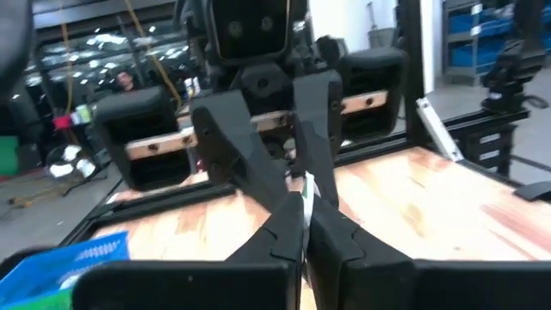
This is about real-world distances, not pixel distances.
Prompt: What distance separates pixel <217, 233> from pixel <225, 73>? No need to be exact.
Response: 35 cm.

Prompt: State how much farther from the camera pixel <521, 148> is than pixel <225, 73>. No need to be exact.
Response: 193 cm.

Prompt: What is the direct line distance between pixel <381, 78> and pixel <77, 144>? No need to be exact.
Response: 443 cm.

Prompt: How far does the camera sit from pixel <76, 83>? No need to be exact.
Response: 385 cm.

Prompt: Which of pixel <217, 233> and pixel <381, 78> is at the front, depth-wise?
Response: Pixel <381, 78>.

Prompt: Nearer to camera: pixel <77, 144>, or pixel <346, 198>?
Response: Pixel <346, 198>.

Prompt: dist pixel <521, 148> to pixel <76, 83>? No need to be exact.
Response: 507 cm.

